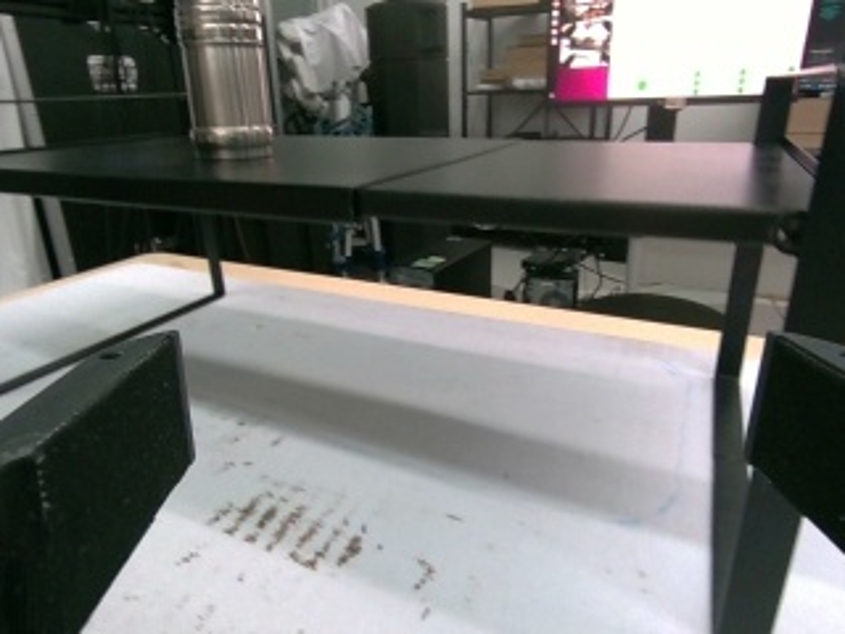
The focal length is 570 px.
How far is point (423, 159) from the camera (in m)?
0.27
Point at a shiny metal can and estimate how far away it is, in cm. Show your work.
Pixel: (223, 38)
Edge pixels: (189, 82), (265, 75)
Apparent size = sqrt((265 - 189)^2 + (82 - 75)^2) = 76 px
Actual size ≈ 3.7 cm
Distance from the camera = focal length * actual size / apparent size = 570 * 3.7 / 76 = 27.8 cm
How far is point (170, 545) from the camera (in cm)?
24.6
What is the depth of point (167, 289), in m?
0.57
